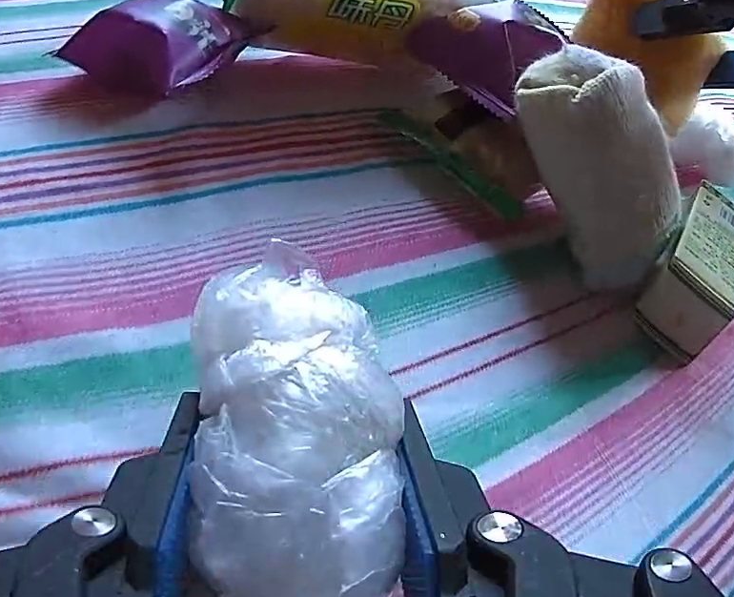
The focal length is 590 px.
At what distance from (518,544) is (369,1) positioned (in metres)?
0.18

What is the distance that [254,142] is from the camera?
18.8 cm

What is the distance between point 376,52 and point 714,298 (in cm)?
14.9

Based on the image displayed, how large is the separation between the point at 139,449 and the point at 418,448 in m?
0.06

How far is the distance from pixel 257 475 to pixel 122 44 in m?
0.15

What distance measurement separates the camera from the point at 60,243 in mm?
143

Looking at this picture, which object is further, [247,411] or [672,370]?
[672,370]

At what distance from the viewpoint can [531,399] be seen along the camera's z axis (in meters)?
0.16

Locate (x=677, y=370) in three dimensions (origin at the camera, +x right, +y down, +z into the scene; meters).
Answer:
(0.109, 0.026, 0.184)

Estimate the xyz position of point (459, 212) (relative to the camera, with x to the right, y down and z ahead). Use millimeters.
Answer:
(32, -29, 197)

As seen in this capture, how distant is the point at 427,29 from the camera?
198 millimetres

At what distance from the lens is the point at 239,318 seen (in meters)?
0.10

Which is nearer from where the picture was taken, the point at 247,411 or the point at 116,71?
the point at 247,411

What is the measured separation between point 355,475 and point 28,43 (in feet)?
0.69

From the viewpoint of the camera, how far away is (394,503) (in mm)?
89

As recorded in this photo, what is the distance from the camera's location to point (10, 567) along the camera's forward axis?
65mm

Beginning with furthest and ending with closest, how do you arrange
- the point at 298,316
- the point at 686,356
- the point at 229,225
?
the point at 686,356 > the point at 229,225 > the point at 298,316

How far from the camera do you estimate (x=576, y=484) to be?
0.15 metres

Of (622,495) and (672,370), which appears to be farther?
(672,370)

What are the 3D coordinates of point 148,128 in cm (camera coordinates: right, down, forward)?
(-7.2, -5.6, 17.8)

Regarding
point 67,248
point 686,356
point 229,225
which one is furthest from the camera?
point 686,356

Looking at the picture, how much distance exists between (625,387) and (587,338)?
2.1cm

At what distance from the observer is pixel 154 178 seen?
166 mm
